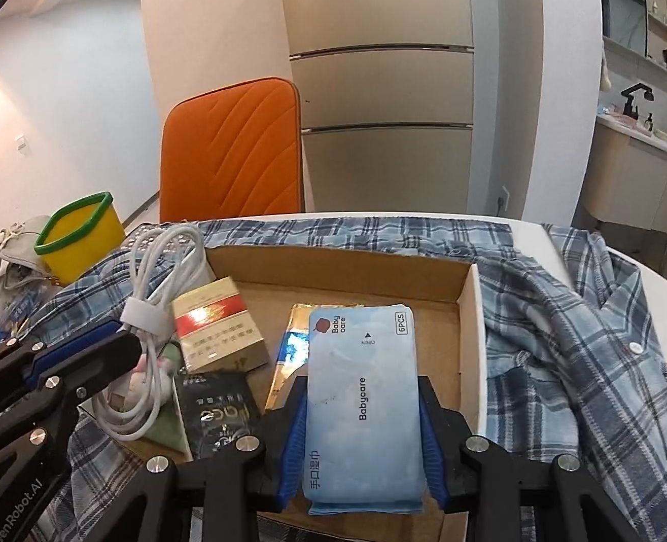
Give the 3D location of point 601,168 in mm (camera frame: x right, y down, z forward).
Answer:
(1020, -443, 828)

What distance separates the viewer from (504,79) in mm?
990

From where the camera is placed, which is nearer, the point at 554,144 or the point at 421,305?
the point at 421,305

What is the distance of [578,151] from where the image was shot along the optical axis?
78.4 cm

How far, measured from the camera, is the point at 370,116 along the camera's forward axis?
0.828 m

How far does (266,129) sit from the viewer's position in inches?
16.19

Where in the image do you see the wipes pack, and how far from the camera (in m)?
(362, 398), 0.099 m

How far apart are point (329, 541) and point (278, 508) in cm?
9.2

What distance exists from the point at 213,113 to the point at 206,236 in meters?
0.240

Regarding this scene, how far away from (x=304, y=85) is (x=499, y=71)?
898 mm

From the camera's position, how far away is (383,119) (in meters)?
0.827

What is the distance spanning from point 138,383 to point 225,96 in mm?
450

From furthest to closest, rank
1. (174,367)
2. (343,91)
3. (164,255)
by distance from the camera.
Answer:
(343,91) → (164,255) → (174,367)

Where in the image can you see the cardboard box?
[469, 327]

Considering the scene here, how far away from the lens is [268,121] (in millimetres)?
405

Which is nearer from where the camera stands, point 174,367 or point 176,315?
point 174,367

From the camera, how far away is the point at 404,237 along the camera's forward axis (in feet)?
0.992

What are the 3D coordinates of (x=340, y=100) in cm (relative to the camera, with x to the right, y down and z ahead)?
(0.9, -49.9, 81.3)

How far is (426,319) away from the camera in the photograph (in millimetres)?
222
